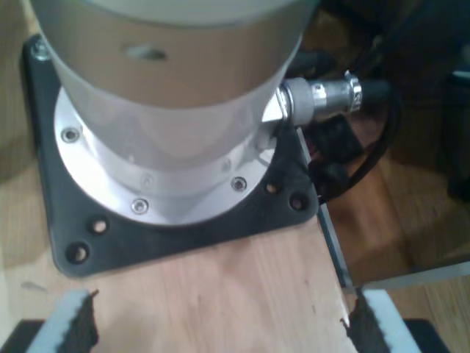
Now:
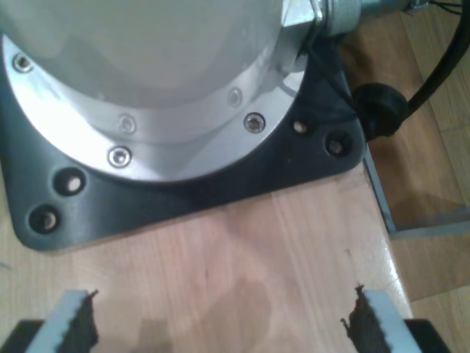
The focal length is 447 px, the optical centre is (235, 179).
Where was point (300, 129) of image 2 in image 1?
[271, 190]
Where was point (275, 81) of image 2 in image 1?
[254, 155]
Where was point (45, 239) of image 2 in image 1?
[76, 268]
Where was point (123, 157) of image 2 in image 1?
[142, 207]
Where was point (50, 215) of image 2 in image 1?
[81, 249]
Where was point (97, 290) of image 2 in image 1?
[114, 309]
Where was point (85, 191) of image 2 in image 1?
[109, 232]
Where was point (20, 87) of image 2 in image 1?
[66, 153]
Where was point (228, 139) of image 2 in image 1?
[221, 195]
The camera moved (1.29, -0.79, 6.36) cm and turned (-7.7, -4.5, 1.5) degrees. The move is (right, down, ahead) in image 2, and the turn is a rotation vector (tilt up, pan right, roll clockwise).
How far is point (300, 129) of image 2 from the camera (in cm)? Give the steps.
Same point in image 1: (271, 190)
Lens distortion: small
With the camera's turn undone = (271, 190) rotated by (7.7, 4.5, -1.5) degrees = (306, 128)
Parallax in x = 306 - 300 = 6 px, too small to triangulate
Depth ~ 18.7 cm
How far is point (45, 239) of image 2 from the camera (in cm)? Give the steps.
Same point in image 1: (76, 268)
Lens distortion: small
With the camera's turn undone = (76, 268) rotated by (7.7, 4.5, -1.5) degrees = (118, 209)
Parallax in x = 118 - 45 = 73 px
Pixels from centre = 118 - 235 = -117 px
Depth = (focal length * move right - pixels from centre * move ahead) / parallax = (447 * 1.29 - (-117) * 6.36) / 73 = (576.63 - (-744.12)) / 73 = 1320.75 / 73 = 18.1 cm
